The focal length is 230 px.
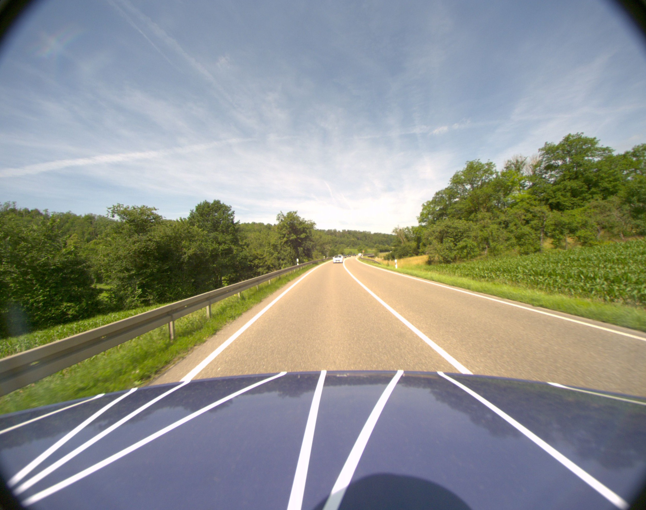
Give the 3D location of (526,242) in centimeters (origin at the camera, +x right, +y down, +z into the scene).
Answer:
(2588, -198, 2905)

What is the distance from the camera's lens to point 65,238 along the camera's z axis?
15.7 m

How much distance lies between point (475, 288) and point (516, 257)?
2498 cm

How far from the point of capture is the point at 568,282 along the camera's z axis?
12.5m

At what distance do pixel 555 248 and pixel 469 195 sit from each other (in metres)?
33.9

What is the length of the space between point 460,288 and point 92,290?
2517cm

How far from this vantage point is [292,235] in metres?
30.9

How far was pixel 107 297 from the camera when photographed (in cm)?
1915

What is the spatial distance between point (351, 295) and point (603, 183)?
57.7 meters

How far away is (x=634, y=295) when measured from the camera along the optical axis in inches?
383

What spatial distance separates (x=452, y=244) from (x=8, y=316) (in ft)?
138

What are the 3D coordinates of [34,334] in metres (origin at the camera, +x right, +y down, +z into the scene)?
(-17.43, 4.63, 13.65)

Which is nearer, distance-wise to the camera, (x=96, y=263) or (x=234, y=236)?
(x=96, y=263)

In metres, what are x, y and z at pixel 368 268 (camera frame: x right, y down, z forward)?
(5.10, 1.24, 26.30)

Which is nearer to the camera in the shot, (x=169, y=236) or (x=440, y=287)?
(x=440, y=287)

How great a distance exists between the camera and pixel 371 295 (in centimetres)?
911

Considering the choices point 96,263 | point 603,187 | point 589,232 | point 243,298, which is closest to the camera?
point 243,298

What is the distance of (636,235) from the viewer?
87.6 feet

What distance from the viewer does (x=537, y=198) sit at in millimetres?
41882

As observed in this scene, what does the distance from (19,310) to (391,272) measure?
2564cm

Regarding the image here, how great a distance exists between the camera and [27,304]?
1457 centimetres

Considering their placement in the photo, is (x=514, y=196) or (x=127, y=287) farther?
(x=514, y=196)

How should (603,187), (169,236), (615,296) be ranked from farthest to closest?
(603,187)
(169,236)
(615,296)
